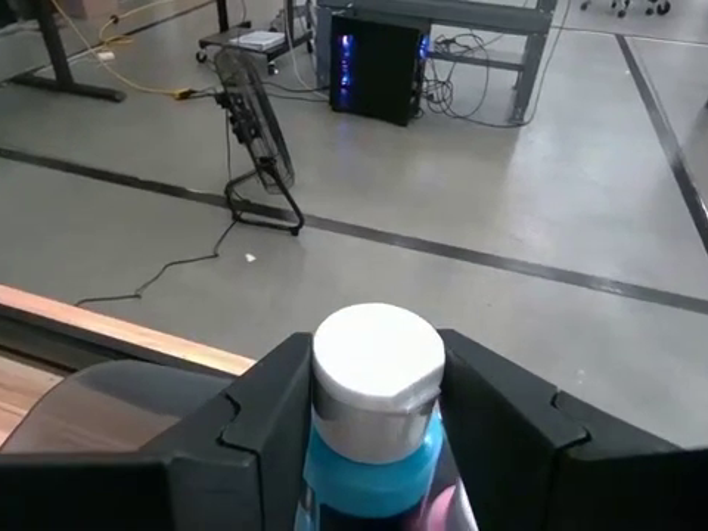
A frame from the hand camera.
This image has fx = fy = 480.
<question>Work out how far the surface at (x=589, y=425) is from the surface at (x=329, y=205).</question>
<answer>1.86 m</answer>
<question>Which one is deeper in the image, the surface at (x=640, y=191) or the surface at (x=375, y=235)?</question>
<answer>the surface at (x=640, y=191)</answer>
<question>Which is farther out, the surface at (x=589, y=425) or the surface at (x=397, y=99)?</question>
<answer>the surface at (x=397, y=99)</answer>
<question>Let me know how far beyond the surface at (x=618, y=297) the surface at (x=329, y=205) sits along the viewing direction.</question>
<answer>0.30 m</answer>
<question>Please report the distance between the lens and the surface at (x=527, y=366).</question>
<answer>1.34 m</answer>
<question>Tell me the distance between the surface at (x=640, y=191) and the surface at (x=618, y=297).</question>
<answer>0.82 m</answer>
<question>Give me the direct distance from the surface at (x=375, y=235) to the surface at (x=527, y=366).</question>
<answer>0.70 m</answer>
